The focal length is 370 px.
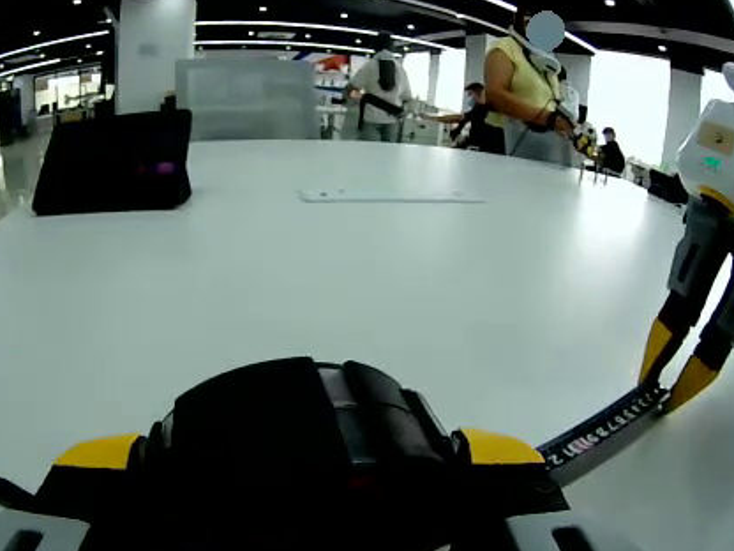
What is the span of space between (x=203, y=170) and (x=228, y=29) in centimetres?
593.8

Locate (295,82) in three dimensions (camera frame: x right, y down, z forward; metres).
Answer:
(-0.219, -0.640, 1.105)

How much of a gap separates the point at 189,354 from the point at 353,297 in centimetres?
12.7

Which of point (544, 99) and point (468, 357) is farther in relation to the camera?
point (544, 99)

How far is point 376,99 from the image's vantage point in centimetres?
287.4

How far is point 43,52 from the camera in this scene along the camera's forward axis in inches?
135.00

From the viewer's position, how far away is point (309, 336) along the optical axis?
233mm

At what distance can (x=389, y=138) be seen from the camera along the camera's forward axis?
315.2cm

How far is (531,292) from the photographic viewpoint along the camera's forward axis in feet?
1.06

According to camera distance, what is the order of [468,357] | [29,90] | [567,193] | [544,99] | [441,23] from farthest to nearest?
[441,23], [29,90], [544,99], [567,193], [468,357]

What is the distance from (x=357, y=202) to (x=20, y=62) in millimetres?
6928

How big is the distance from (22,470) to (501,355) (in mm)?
284

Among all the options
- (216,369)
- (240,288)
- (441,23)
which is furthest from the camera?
(441,23)

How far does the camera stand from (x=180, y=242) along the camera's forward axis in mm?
333

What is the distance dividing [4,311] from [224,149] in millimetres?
718

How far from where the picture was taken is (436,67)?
5.52 metres

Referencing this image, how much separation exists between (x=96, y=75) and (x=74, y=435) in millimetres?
6350

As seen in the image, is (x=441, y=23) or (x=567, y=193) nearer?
(x=567, y=193)

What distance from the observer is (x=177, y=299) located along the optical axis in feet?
0.81

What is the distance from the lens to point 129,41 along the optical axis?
3632mm

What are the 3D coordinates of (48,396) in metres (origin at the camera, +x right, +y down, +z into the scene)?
(-0.169, 0.069, 0.141)

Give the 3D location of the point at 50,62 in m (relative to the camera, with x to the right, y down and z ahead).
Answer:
(-4.856, -3.427, 3.578)

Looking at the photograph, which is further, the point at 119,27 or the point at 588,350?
the point at 119,27
